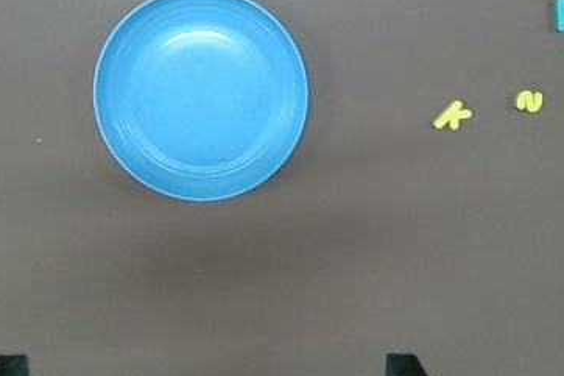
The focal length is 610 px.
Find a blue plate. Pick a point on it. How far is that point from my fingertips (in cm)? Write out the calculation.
Where the fingertips would meet: at (209, 367), depth ~ 16.4 cm
Blue plate: at (200, 77), depth ~ 57.1 cm
Forward = object depth - fingertip depth = 57.1 - 16.4 = 40.7 cm
Right of the fingertips ~ -3.5 cm
Down from the fingertips ~ -12.1 cm
Distance = sqrt(forward**2 + right**2 + down**2) = sqrt(40.7**2 + (-3.5)**2 + (-12.1)**2) = 42.6 cm
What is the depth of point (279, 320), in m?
0.63
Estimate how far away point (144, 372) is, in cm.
63.4
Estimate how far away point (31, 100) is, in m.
0.58
